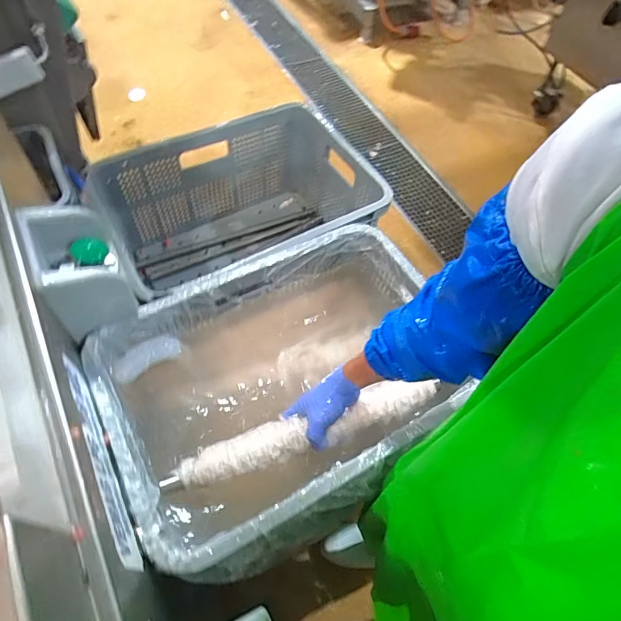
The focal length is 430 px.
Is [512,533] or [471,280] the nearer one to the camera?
[512,533]

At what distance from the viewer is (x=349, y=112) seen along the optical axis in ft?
7.786

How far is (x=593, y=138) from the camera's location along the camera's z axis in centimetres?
21.4

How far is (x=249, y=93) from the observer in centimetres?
248.8

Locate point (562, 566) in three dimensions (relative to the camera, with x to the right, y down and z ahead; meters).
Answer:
(0.136, 0.138, 0.234)

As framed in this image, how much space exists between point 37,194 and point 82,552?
1.062 m

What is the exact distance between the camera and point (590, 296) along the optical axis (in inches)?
8.40

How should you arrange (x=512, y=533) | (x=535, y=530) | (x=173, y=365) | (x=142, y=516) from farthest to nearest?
(x=173, y=365) > (x=142, y=516) > (x=512, y=533) > (x=535, y=530)

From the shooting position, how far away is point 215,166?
99.7 cm

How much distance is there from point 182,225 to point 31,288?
1.900ft

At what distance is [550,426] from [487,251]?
13.8 cm

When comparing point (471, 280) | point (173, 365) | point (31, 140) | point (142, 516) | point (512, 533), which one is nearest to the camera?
point (512, 533)

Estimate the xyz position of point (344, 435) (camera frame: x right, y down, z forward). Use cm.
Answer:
(5.2, 19.0, 66.0)

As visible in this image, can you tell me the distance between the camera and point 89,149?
1.816 meters

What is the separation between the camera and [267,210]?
1.164 meters

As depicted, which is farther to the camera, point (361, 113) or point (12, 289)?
point (361, 113)

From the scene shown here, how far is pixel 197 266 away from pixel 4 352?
23.29 inches

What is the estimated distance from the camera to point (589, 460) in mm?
209

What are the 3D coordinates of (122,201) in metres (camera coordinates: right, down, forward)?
(-0.406, -0.235, 0.934)

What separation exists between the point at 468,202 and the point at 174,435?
1874 millimetres

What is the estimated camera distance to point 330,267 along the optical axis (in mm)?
829

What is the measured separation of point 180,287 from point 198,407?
193mm

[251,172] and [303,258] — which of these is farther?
[251,172]
